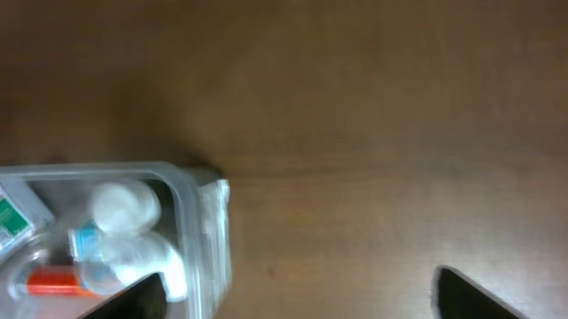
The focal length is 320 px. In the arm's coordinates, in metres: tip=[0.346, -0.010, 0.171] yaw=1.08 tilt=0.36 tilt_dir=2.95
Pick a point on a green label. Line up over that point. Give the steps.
Green label: pixel (1, 217)
Going straight down, the gripper lands at: (312, 196)
Gap right in the picture ~ -0.271 m
Gap up in the picture ~ -0.019 m
Picture right, in the arm's axes = (cos(yaw), sin(yaw)) = (cos(1.08), sin(1.08)) = (0.471, 0.882)
Picture up, in the arm's axes = (-sin(yaw), cos(yaw)) = (-0.882, 0.471)
Move = gap right * picture right + gap up * picture up = -0.271 * (0.471, 0.882) + (-0.019) * (-0.882, 0.471) = (-0.111, -0.248) m
New position = tip + move = (0.346, -0.010) + (-0.111, -0.248) = (0.235, -0.258) m
Length of the move = sqrt((-0.111)**2 + (-0.248)**2) = 0.272 m
Lined up already (within 0.02 m)? 0.272 >= 0.02, so no
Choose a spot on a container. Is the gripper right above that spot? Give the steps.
Container: pixel (191, 190)
Going straight down, the gripper lands at: (312, 196)
Gap right in the picture ~ -0.070 m
Gap up in the picture ~ 0.017 m
Picture right, in the arm's axes = (cos(yaw), sin(yaw)) = (cos(1.08), sin(1.08)) = (0.471, 0.882)
Picture up, in the arm's axes = (-sin(yaw), cos(yaw)) = (-0.882, 0.471)
Move = gap right * picture right + gap up * picture up = -0.070 * (0.471, 0.882) + 0.017 * (-0.882, 0.471) = (-0.048, -0.054) m
New position = tip + move = (0.346, -0.010) + (-0.048, -0.054) = (0.298, -0.064) m
Length of the move = sqrt((-0.048)**2 + (-0.054)**2) = 0.072 m
Lined up (within 0.02 m)? 0.072 >= 0.02, so no
